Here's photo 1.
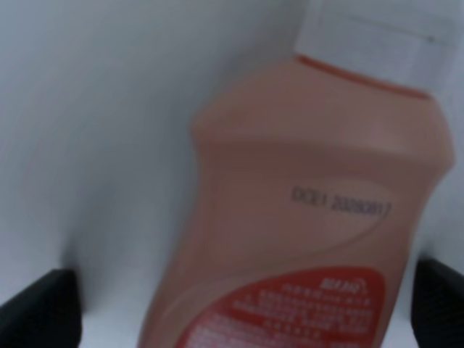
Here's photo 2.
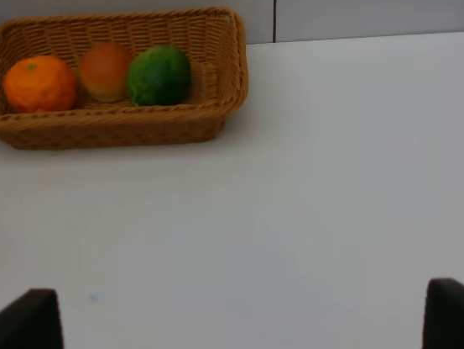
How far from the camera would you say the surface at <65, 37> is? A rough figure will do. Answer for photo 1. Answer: 11 centimeters
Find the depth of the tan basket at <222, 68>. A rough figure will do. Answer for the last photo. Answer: 60 centimeters
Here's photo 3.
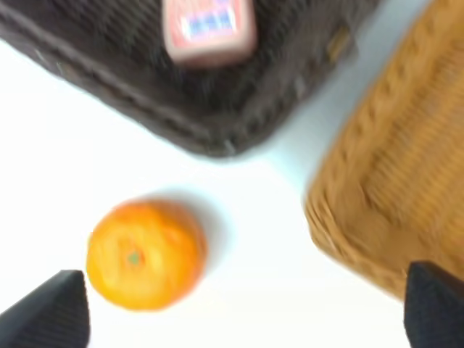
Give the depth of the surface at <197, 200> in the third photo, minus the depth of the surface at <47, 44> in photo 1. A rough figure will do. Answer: 19 centimeters
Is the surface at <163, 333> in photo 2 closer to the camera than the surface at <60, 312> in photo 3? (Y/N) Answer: N
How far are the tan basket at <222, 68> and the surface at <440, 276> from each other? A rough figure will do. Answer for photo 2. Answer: 33 centimeters
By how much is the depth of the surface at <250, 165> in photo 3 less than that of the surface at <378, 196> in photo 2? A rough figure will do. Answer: 18 centimeters
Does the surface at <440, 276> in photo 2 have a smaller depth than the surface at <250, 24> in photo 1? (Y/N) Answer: N
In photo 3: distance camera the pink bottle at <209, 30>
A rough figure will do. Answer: 24 centimeters
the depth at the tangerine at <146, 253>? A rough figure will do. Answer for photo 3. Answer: 25 centimeters
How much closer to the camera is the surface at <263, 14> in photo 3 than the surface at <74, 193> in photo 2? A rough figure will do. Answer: 23 centimeters
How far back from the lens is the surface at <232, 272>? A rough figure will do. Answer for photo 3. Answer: 30 centimeters
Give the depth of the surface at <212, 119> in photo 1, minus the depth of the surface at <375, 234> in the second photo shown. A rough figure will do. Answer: -34 centimeters
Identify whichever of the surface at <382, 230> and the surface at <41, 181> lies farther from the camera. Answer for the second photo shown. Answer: The surface at <41, 181>
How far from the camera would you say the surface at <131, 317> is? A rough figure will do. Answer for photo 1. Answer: 13 centimeters
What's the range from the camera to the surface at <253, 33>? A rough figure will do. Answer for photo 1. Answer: 11 centimeters
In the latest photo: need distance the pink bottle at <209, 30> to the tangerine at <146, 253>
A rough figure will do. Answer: 13 centimeters
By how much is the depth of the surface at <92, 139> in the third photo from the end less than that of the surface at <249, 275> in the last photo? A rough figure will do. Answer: 18 centimeters
